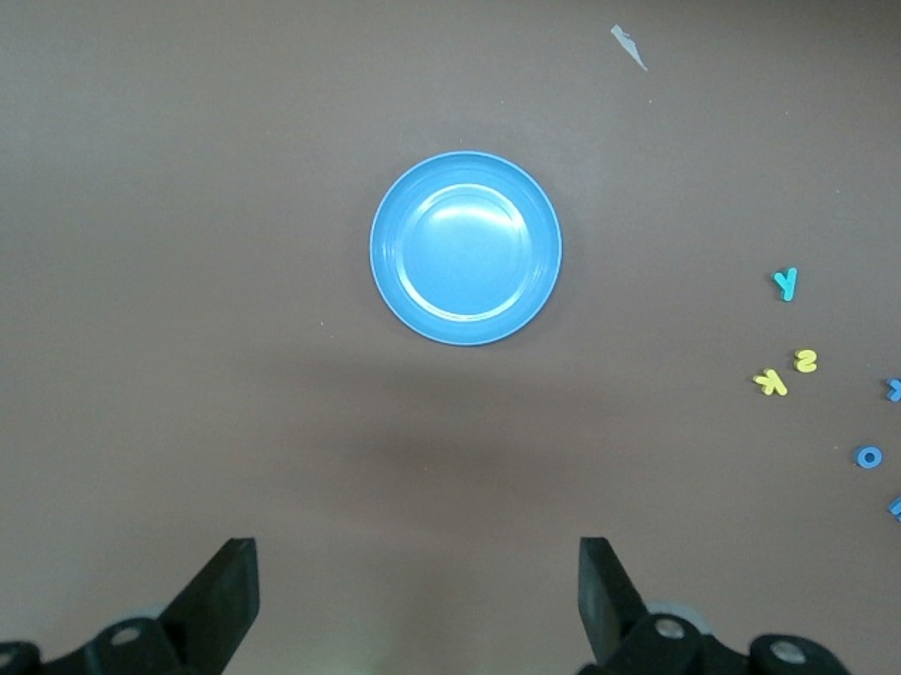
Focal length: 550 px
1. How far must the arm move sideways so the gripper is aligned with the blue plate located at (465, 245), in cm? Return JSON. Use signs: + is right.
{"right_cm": 2}
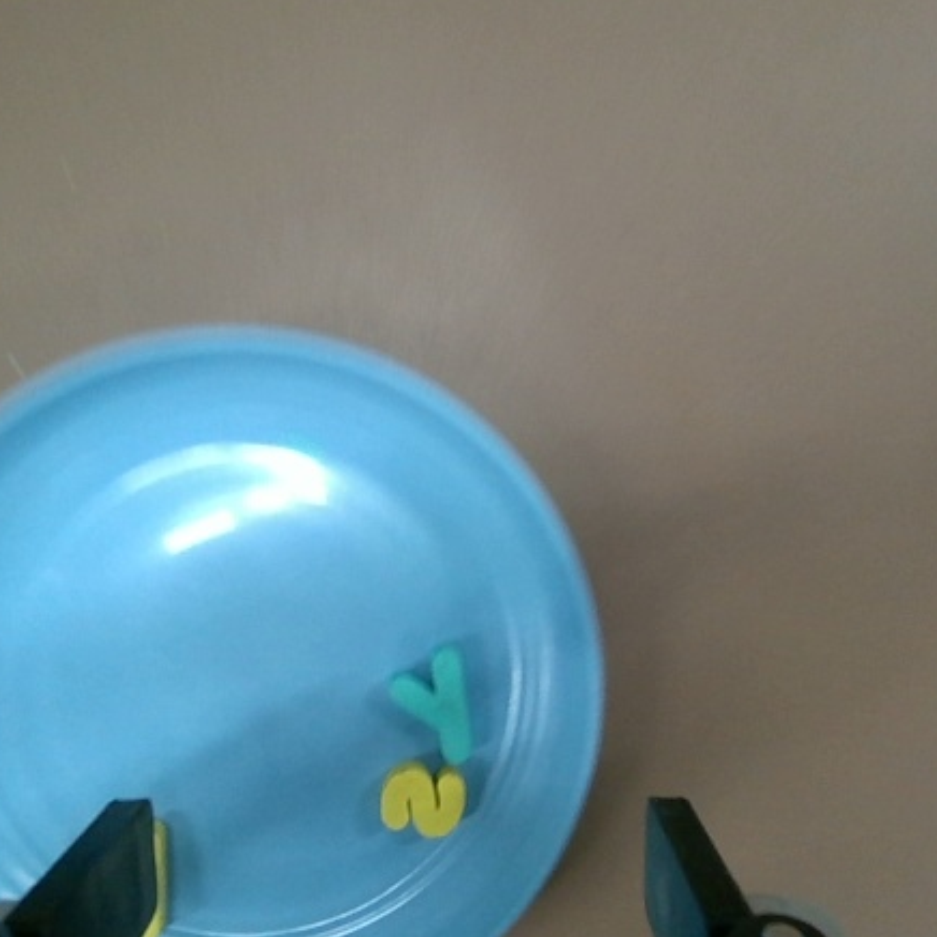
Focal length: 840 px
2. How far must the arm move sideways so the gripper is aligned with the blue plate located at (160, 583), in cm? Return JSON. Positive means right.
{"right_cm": -7}
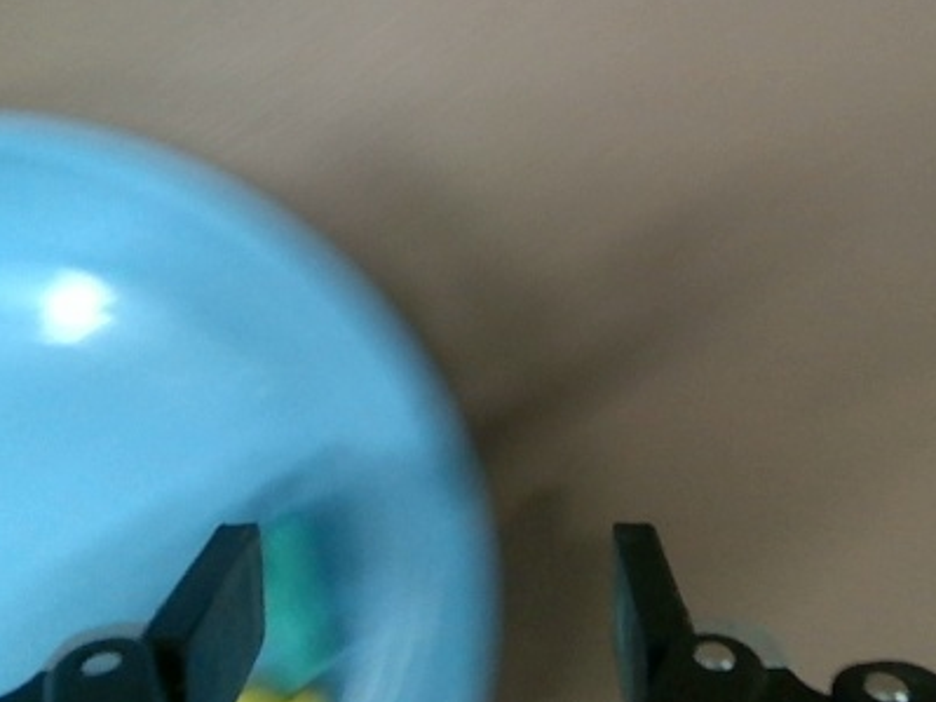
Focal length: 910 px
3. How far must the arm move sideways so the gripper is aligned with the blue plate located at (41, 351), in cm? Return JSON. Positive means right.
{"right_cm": -8}
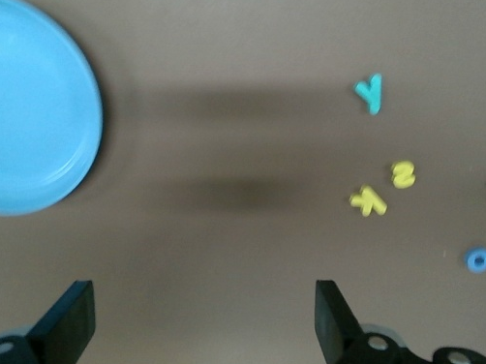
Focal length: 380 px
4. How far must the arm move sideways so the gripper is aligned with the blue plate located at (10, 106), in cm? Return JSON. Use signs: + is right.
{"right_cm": -19}
